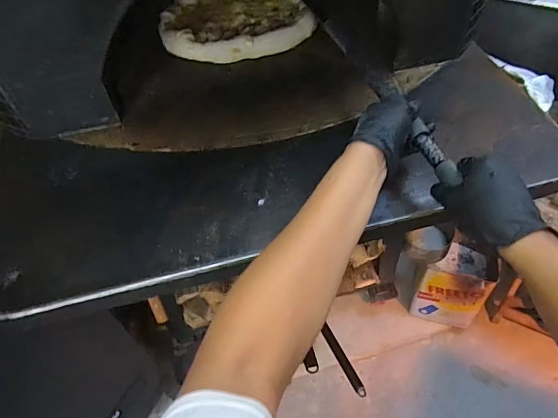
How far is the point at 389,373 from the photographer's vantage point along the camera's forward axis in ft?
4.775

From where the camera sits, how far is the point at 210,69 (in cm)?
74.5

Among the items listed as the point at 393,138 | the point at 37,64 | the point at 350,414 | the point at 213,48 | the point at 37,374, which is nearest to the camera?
the point at 393,138

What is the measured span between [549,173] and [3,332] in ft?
3.121

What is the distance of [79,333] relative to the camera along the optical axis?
93.5 centimetres

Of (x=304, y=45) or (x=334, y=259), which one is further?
(x=304, y=45)

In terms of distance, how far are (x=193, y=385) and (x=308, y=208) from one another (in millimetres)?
188

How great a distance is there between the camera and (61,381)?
2.962 feet

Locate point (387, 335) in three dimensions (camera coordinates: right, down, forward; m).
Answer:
(0.416, 0.482, 1.531)

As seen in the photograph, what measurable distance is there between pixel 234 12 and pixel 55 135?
429mm

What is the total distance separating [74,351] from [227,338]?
0.753m

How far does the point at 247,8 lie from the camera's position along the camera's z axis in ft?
2.851

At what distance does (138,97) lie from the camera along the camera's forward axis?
0.714 m

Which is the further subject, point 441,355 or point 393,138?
point 441,355

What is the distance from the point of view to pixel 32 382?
85.1cm

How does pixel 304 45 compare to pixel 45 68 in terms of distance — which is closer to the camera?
pixel 45 68

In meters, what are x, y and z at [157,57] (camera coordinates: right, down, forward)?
(-0.219, -0.274, 0.785)

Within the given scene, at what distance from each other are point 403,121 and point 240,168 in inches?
9.22

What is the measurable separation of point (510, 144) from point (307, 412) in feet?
3.774

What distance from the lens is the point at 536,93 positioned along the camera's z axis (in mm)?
1174

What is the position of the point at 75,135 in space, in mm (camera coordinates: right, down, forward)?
(-305, -109, 652)

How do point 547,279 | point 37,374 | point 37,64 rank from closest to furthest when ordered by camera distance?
1. point 547,279
2. point 37,64
3. point 37,374

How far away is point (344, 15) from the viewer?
72.5 centimetres
